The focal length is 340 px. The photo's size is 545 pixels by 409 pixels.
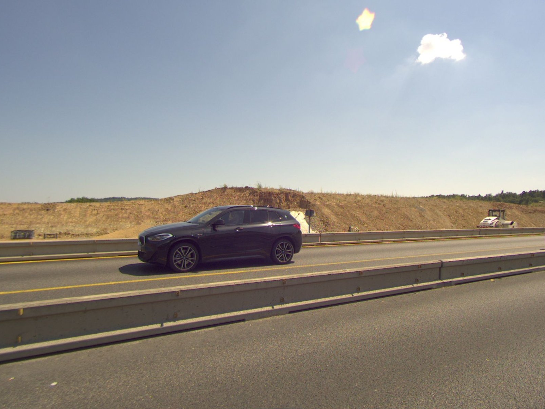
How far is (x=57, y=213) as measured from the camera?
151ft

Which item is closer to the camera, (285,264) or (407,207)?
(285,264)

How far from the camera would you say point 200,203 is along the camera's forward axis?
50.6m

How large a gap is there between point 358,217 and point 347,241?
36.5 m

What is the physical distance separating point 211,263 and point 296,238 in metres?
2.52

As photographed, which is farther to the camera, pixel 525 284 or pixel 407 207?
pixel 407 207

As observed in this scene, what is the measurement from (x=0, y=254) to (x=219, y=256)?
18.7 feet

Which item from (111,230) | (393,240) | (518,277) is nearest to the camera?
(518,277)

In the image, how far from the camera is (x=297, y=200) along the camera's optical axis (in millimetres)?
50219

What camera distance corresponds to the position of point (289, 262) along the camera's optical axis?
8.88m

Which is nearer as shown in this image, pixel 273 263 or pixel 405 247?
pixel 273 263

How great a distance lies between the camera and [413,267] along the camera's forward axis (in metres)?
6.34

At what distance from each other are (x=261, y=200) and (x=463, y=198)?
49.5 m

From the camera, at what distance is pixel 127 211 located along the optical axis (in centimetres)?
4842

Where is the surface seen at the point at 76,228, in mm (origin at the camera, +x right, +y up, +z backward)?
(-25397, -2958, -44063)

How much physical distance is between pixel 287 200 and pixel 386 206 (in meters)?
18.1

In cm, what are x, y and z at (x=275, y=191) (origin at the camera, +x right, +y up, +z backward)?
(42, 189, -5048)

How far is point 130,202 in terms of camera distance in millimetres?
50271

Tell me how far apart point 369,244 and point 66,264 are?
9.99m

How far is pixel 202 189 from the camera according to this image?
53.6 metres

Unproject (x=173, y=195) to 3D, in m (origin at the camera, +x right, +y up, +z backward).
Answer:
(-15.30, 1.38, -52.50)

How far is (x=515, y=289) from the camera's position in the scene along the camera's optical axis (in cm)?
628

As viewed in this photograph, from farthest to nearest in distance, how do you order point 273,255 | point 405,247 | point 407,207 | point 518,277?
1. point 407,207
2. point 405,247
3. point 273,255
4. point 518,277
